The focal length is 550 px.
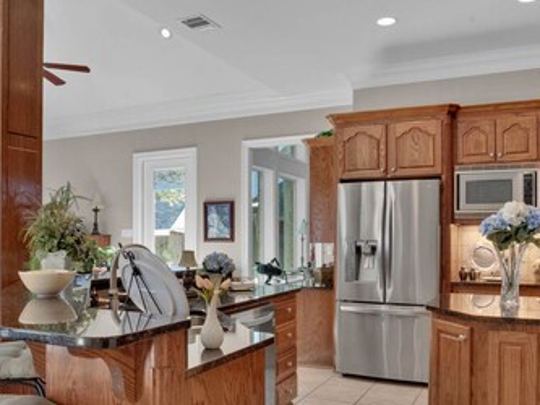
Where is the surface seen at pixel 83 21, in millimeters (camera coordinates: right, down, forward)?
(-1974, -1898, 5938)

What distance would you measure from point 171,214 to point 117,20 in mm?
2656

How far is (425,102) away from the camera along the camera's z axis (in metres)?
5.42

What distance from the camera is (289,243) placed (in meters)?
8.25

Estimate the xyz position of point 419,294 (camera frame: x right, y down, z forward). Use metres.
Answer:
(1.31, 0.81, 4.77)

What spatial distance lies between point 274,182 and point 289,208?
0.75 meters

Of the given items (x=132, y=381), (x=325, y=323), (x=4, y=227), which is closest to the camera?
(x=132, y=381)

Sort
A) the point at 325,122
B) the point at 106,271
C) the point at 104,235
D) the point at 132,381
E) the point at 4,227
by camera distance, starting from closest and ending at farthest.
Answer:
the point at 132,381
the point at 4,227
the point at 106,271
the point at 325,122
the point at 104,235

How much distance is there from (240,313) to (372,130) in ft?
8.00

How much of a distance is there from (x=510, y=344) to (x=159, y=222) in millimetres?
5570

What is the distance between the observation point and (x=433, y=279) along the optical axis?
4.74m

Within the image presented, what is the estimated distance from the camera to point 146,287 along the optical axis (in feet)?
5.77

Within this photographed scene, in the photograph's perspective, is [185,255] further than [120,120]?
No

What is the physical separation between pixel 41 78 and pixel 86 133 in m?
5.16

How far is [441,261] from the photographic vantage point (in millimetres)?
4802

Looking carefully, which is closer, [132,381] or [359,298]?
[132,381]

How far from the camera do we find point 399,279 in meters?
4.84

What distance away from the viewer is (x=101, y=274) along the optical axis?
410 centimetres

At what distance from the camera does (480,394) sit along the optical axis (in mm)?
2784

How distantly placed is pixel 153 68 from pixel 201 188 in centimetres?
157

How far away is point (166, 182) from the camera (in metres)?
7.53

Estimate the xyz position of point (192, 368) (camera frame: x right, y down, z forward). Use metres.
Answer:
(-0.24, 0.52, 1.68)
